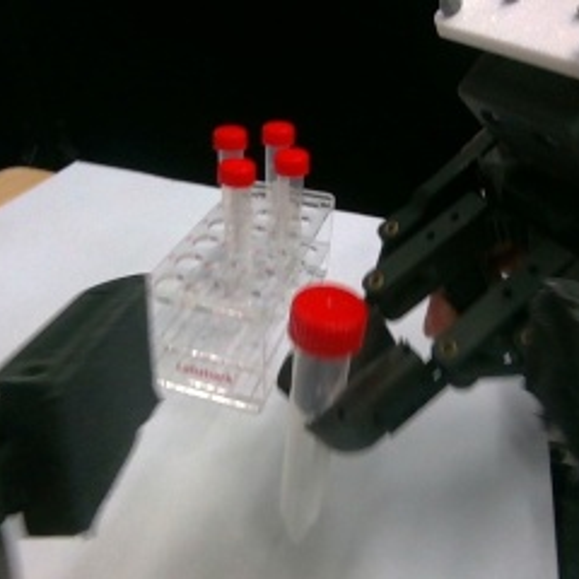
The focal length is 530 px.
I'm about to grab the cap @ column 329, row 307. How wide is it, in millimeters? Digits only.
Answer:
20
